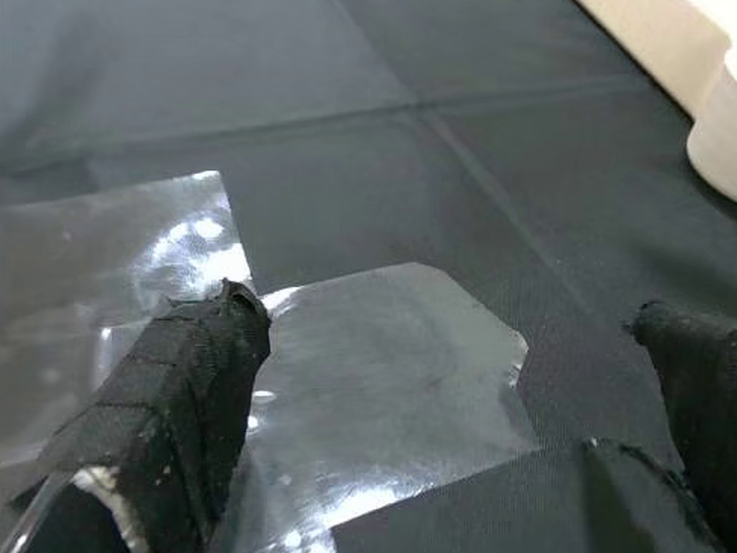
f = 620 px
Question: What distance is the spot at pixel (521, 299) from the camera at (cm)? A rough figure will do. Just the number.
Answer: 18

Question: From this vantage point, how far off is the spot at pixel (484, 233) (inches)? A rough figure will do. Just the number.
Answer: 8

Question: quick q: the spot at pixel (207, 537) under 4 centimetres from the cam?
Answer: no

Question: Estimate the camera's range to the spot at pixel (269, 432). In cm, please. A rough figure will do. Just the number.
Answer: 14

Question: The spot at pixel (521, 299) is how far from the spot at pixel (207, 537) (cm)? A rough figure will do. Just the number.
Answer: 12

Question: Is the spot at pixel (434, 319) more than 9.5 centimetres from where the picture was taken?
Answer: yes

